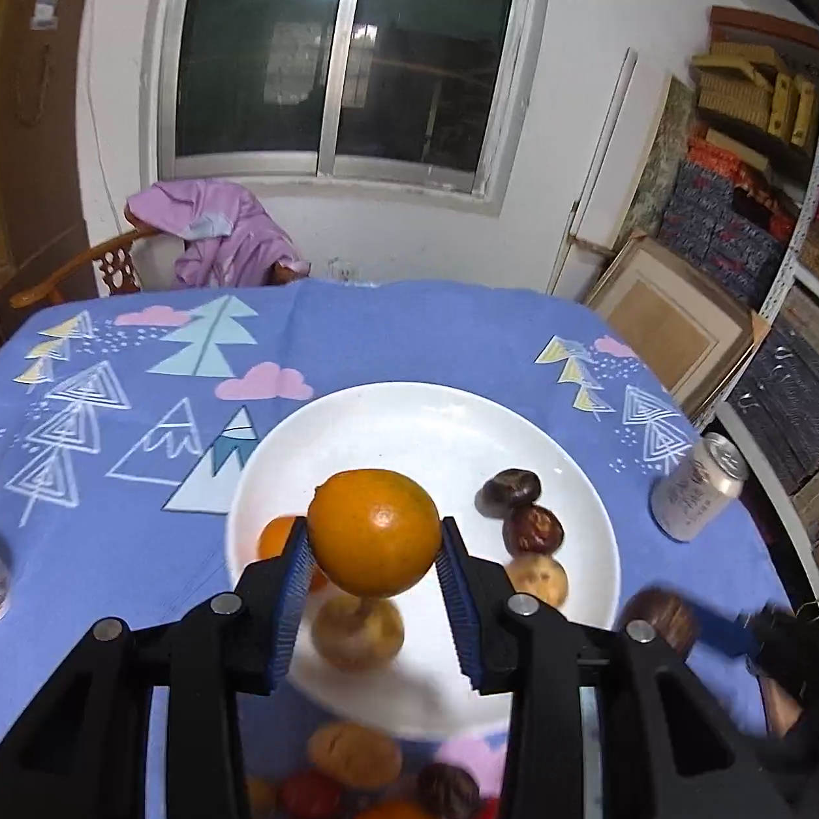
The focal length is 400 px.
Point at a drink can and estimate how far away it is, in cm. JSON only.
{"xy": [710, 475], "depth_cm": 24.1}
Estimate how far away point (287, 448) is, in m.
0.271
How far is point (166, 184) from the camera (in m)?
0.778
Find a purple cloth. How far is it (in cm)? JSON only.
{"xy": [228, 231], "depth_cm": 81.7}
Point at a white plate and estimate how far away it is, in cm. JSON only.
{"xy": [446, 437], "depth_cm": 31.9}
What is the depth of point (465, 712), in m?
0.168
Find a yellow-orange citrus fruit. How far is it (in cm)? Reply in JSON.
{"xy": [373, 525], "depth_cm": 10.0}
